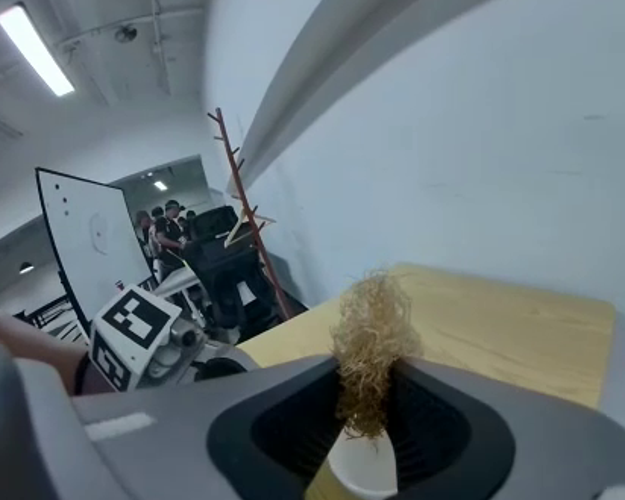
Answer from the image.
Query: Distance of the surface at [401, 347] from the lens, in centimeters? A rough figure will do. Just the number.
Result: 9
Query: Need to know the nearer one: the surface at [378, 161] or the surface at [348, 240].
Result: surface at [378, 161]
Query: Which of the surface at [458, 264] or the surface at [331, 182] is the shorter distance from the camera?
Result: surface at [458, 264]
